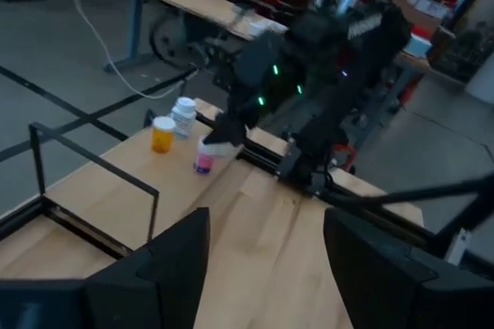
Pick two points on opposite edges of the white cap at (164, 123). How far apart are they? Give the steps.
Real span ≈ 4.6 cm
Opposite edges: (153, 121), (176, 126)
Span in pixels = √((176 - 153)² + (126 - 121)²) = 24 px
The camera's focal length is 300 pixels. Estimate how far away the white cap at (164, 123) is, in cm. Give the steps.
Distance from the camera = focal length × real span / span in pixels = 300 × 4.6 / 24 = 57.5 cm
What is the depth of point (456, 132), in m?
4.272
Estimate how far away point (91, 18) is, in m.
3.537
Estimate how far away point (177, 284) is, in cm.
6.9
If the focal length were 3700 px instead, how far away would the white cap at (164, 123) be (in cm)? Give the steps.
Distance from the camera = focal length × real span / span in pixels = 3700 × 4.6 / 24 = 709.2 cm
